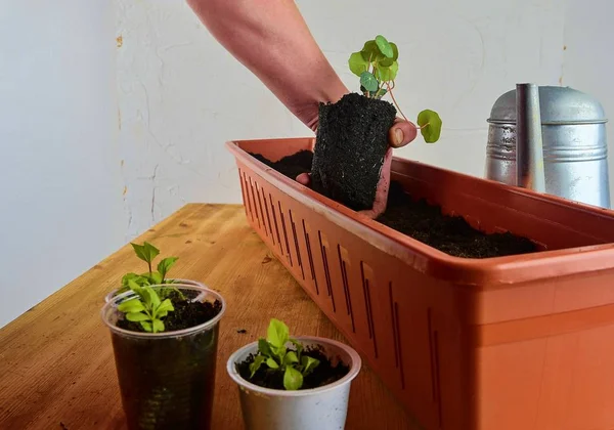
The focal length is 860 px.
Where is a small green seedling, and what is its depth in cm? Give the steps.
Position in the image: (383, 80)
Edges: (362, 47), (437, 139)
Size in the image = sqrt((437 - 362)**2 + (139 - 47)**2) = 119 px
Actual size ~ 14.6 cm
Distance = focal length * actual size / size in the image = 860 * 14.6 / 119 = 105.5 cm
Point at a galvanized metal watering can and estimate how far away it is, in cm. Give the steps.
Position in the image: (550, 143)
Edges: (492, 108), (608, 178)
Size in the image = sqrt((608 - 492)**2 + (178 - 108)**2) = 135 px
Actual size ~ 16.3 cm
Distance = focal length * actual size / size in the image = 860 * 16.3 / 135 = 103.8 cm
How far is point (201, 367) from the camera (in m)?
0.77
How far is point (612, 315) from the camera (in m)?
0.72
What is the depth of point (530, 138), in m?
0.94
